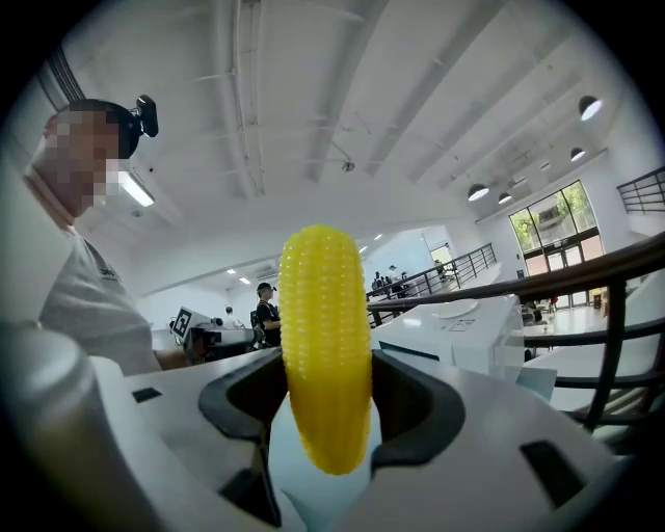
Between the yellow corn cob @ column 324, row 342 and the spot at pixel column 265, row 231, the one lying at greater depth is the spot at pixel column 265, row 231.
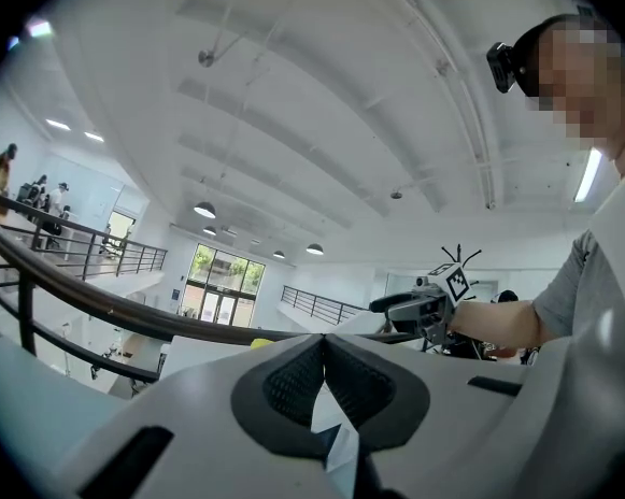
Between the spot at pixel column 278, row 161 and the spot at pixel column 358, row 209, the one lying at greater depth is the spot at pixel column 358, row 209.
